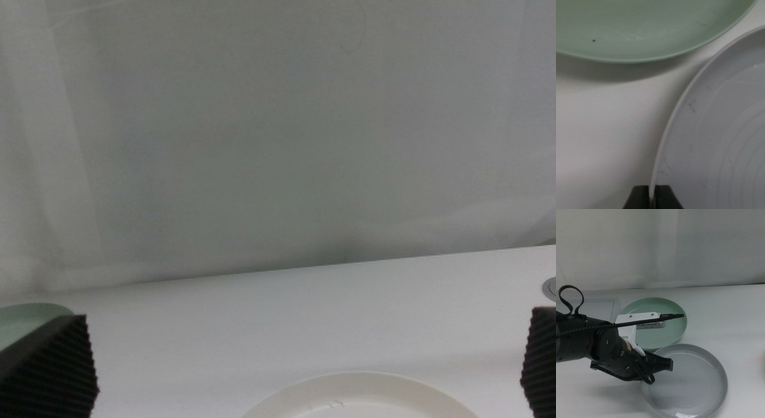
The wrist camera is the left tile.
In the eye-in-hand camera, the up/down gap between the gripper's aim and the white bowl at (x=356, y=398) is 19.3 cm down.
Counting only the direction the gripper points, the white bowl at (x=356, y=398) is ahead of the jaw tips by 21.9 cm.
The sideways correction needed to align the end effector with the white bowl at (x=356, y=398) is 4.2 cm right.
